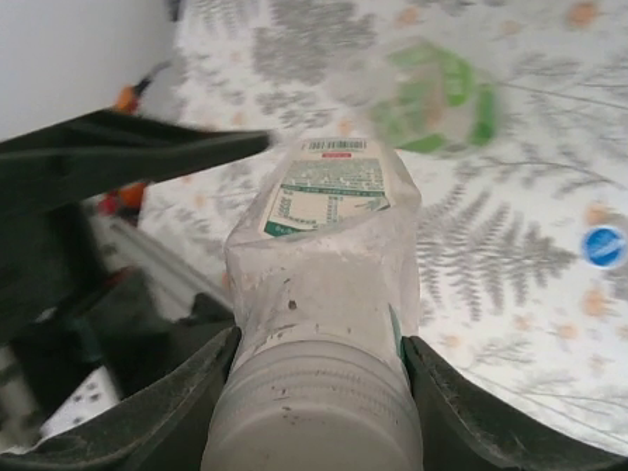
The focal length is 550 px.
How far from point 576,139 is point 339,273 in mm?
295

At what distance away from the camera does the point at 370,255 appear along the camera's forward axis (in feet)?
0.506

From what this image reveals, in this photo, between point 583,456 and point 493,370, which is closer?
point 583,456

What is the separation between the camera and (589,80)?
0.365 m

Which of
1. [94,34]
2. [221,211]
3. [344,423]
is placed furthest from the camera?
[94,34]

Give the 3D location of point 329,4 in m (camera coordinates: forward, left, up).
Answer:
(0.515, -0.014, 0.209)

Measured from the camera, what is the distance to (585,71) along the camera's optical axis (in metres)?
0.367

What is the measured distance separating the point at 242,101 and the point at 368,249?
47.3 cm

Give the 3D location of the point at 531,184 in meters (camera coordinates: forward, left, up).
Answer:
(0.390, -0.154, 0.036)

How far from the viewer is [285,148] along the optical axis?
0.552 meters

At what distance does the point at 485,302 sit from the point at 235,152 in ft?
0.877

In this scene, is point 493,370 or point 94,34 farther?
point 94,34

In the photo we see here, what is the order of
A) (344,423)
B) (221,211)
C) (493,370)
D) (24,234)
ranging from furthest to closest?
(221,211)
(493,370)
(24,234)
(344,423)

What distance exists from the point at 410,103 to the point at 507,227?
0.139 metres

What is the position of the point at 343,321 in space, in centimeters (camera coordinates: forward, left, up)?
(11.8, -0.6, -1.9)

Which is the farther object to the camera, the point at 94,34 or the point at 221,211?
the point at 94,34

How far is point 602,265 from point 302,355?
0.318m

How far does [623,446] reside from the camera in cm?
34.8

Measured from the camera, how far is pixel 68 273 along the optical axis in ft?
0.737

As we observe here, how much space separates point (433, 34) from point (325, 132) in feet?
0.424

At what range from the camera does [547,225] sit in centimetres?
38.2

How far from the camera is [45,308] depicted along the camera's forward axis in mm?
206

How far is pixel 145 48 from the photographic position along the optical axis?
2.380 ft
